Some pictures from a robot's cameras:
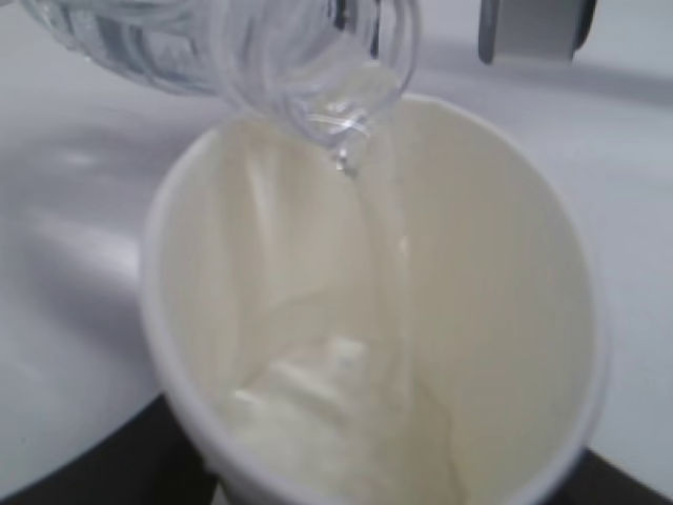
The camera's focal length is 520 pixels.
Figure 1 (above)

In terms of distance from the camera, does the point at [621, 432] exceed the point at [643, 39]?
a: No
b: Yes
a
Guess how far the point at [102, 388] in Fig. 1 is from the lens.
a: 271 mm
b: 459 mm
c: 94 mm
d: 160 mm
d
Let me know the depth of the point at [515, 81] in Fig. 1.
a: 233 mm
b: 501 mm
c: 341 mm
c
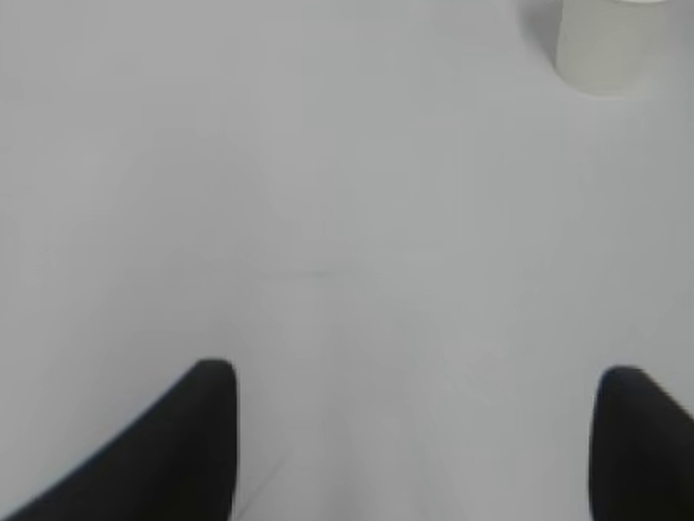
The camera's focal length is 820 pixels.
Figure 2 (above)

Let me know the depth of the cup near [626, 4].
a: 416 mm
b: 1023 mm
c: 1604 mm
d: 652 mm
a
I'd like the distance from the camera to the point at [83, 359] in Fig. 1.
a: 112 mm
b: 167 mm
b
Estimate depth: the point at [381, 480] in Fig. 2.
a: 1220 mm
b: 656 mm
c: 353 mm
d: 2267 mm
c
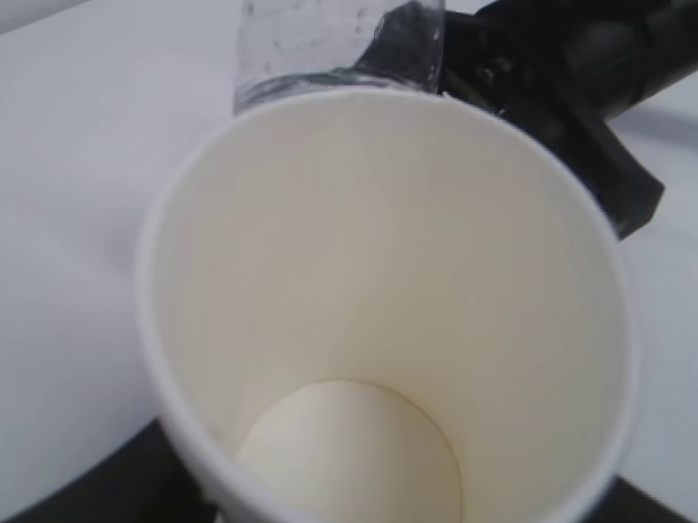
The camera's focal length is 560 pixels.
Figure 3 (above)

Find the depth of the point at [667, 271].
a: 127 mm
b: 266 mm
b
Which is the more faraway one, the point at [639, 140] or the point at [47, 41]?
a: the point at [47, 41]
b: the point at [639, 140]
a
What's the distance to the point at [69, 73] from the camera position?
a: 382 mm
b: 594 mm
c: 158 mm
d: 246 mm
a
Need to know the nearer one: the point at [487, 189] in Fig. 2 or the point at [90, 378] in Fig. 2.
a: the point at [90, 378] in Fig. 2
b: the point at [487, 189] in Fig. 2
a
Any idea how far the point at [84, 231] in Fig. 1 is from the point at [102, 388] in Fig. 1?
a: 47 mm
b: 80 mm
b
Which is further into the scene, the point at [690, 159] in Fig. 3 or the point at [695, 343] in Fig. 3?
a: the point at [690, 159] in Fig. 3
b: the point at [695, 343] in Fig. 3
a
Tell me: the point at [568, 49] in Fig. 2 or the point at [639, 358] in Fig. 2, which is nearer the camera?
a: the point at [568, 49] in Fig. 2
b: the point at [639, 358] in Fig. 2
b
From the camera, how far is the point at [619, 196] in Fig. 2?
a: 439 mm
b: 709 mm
a
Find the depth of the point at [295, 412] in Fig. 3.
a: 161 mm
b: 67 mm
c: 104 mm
a
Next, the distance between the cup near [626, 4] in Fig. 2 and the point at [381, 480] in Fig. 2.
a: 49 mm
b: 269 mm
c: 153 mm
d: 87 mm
b
